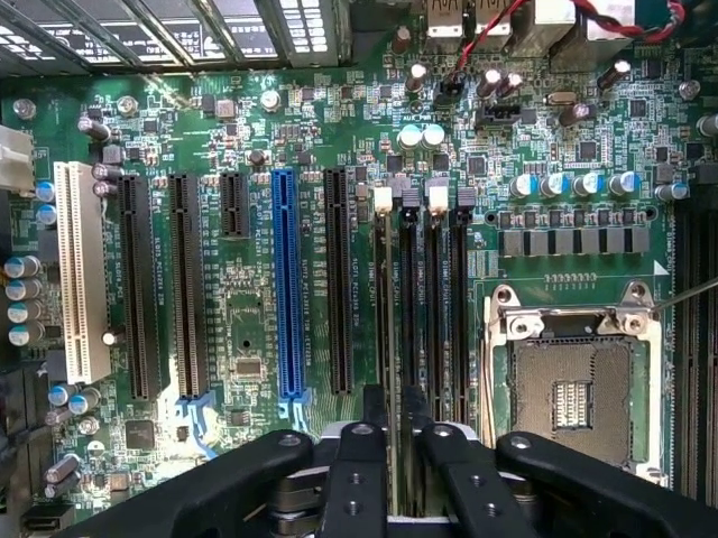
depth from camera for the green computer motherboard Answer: Approx. 16.3 centimeters.
